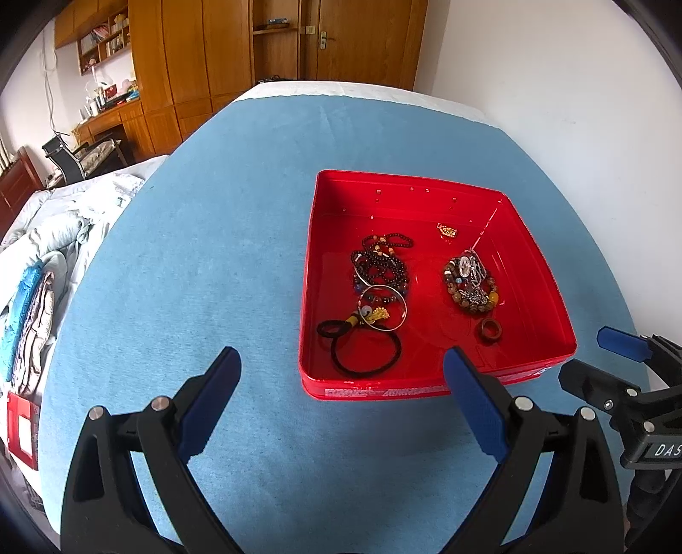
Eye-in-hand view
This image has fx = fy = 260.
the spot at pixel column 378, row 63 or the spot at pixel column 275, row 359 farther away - the spot at pixel column 378, row 63
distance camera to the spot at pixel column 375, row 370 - 21.9cm
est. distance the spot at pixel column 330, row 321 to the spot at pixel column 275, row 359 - 6.1cm
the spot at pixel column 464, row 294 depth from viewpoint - 26.2cm
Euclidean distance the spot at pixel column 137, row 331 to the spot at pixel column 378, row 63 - 269.9cm
